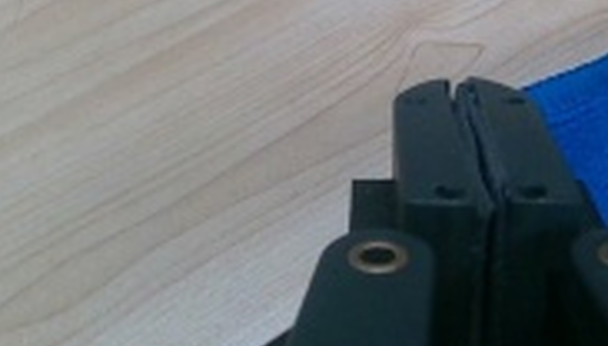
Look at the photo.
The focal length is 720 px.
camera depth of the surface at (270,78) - 0.212 m.
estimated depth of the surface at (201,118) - 0.209 m.
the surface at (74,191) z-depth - 0.202 m.
